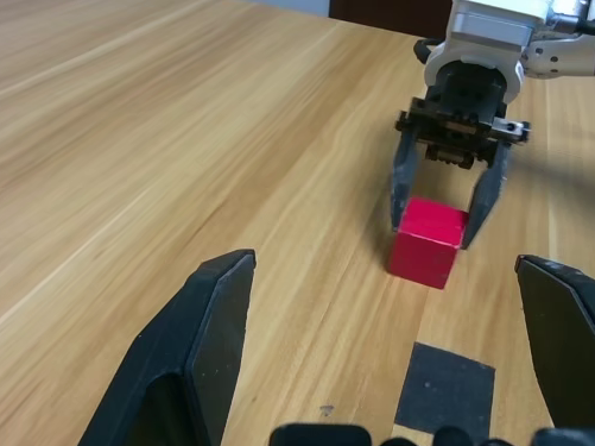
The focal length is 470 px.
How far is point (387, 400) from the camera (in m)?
0.256
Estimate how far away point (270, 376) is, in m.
0.259
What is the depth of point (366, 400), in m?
0.254
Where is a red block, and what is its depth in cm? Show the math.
Pixel: (430, 233)
Edge pixels: (414, 281), (440, 204)
Apparent size = sqrt((440 - 414)^2 + (281 - 204)^2) = 81 px
True size ≈ 5.6 cm
Distance from the camera = focal length * true size / apparent size = 470 * 5.6 / 81 = 32.5 cm
